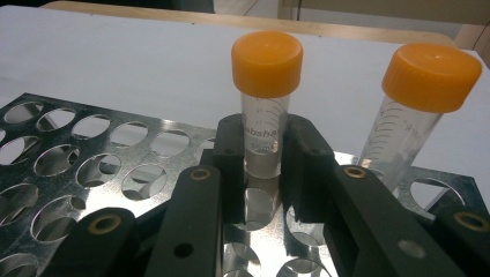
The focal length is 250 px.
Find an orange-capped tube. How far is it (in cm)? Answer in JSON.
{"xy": [266, 50], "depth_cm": 7.0}
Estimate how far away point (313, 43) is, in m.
0.352
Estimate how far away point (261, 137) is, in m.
0.089
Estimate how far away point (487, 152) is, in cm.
20.9
